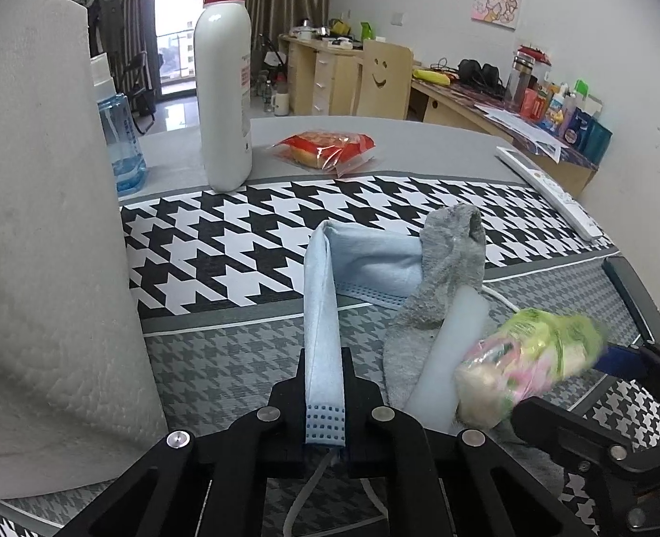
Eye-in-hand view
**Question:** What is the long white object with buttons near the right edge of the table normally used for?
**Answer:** It is normally used to control a device such as a TV from a distance.

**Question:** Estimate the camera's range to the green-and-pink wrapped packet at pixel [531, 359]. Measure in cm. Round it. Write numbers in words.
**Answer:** Ten centimetres

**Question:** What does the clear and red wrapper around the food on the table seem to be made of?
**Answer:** It seems to be made of thin plastic.

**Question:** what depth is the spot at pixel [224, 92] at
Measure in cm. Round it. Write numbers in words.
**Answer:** Fifteen centimetres

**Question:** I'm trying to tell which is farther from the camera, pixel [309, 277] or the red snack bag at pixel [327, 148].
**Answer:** The red snack bag at pixel [327, 148]

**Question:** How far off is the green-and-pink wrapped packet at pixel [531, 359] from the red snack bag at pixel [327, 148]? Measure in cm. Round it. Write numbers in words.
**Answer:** Twenty-one centimetres

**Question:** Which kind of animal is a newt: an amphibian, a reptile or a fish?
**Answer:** An amphibian

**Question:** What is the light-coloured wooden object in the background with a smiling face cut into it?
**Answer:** A chair

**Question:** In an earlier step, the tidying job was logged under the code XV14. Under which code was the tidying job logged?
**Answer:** The tidying job was logged under the code XV14.

